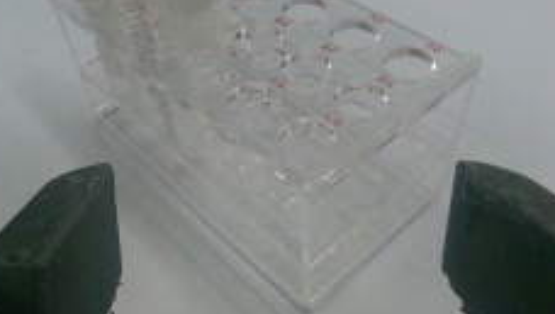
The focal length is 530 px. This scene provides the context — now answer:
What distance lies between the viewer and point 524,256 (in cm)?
8.1

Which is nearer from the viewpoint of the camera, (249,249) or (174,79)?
(174,79)

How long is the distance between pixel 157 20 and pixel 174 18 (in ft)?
0.035

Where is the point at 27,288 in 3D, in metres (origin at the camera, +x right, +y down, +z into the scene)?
(-0.033, 0.017, 0.066)

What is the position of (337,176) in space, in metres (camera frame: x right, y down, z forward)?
(0.016, 0.006, 0.151)

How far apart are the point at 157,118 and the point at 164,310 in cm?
7.7

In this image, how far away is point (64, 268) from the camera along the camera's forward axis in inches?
2.86

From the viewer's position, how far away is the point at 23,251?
69 mm

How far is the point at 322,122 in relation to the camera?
16.4 cm

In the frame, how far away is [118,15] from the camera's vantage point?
196 mm

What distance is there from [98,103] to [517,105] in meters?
0.210

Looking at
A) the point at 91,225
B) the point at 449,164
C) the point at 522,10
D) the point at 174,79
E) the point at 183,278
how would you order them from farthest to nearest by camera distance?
the point at 522,10
the point at 449,164
the point at 183,278
the point at 174,79
the point at 91,225

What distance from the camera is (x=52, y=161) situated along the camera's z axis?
253mm

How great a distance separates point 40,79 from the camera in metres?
0.295

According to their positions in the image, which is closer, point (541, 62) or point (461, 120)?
point (461, 120)

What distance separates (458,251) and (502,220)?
0.014m

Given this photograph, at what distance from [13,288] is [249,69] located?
0.128 metres

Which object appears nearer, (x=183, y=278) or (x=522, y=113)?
(x=183, y=278)

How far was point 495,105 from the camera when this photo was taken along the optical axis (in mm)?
266

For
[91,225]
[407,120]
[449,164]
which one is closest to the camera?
[91,225]

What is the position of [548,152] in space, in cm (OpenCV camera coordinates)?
(12.1, -0.2, 24.5)

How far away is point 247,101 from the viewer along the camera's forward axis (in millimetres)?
173

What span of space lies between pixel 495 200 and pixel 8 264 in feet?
0.242
